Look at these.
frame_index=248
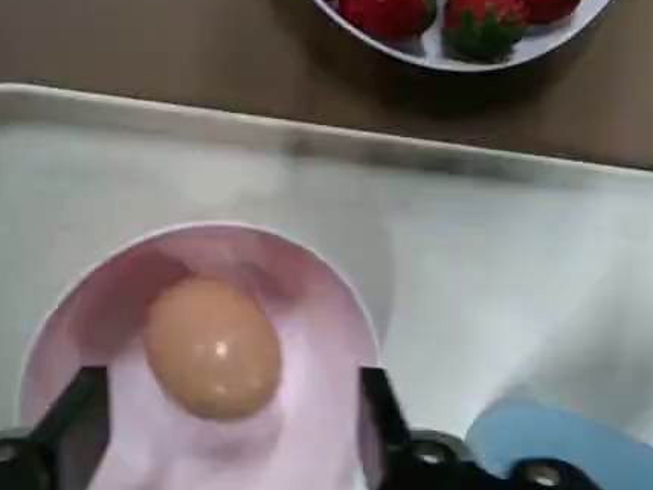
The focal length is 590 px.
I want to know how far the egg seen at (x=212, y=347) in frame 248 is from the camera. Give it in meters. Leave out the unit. 0.168
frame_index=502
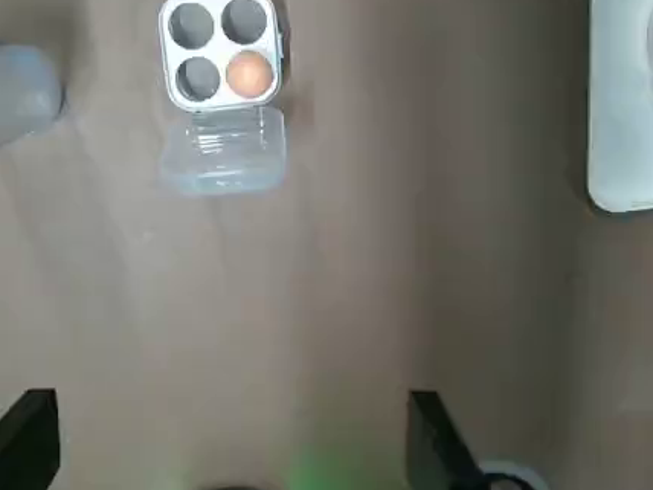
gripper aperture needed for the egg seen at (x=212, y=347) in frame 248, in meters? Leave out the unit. 0.046
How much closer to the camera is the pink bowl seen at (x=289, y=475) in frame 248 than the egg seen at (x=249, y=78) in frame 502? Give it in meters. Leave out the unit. 0.293
